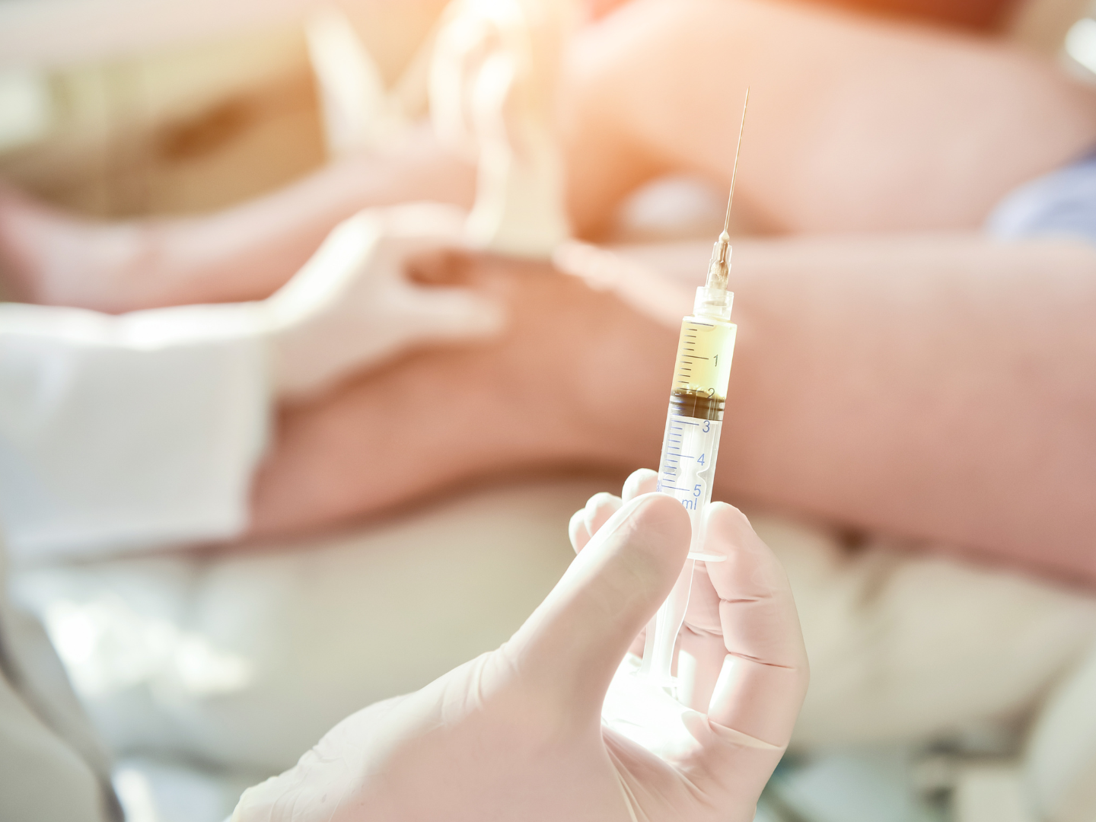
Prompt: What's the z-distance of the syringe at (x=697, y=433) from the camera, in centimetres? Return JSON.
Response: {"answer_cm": 21.5}

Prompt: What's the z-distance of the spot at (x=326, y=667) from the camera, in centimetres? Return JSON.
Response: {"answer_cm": 30.8}

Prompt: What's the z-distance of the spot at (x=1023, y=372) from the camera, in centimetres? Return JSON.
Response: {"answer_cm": 31.5}

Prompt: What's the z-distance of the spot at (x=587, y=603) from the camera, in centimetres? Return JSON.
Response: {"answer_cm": 18.9}

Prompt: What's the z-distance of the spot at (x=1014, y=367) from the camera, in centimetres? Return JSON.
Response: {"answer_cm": 31.5}

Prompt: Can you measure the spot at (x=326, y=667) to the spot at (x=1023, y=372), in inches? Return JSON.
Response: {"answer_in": 9.1}

